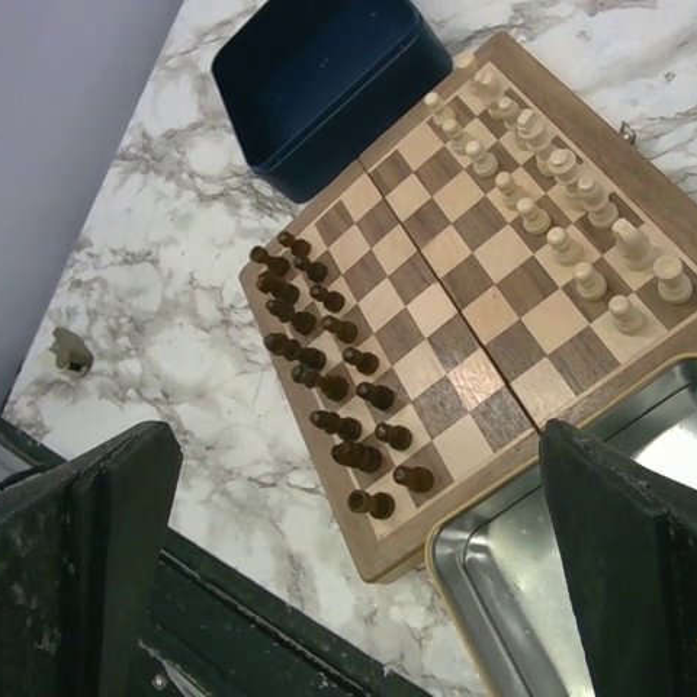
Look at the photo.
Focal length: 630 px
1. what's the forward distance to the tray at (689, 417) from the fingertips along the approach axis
about 10.7 centimetres
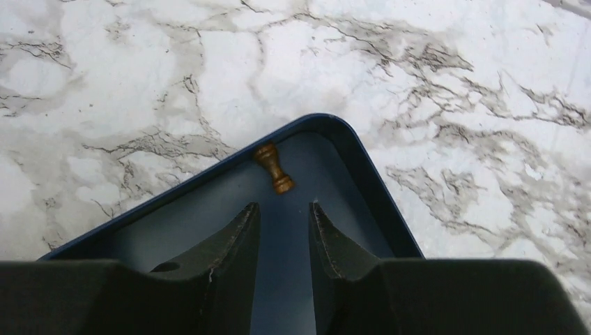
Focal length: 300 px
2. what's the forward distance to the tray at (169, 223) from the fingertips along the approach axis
about 1.9 centimetres
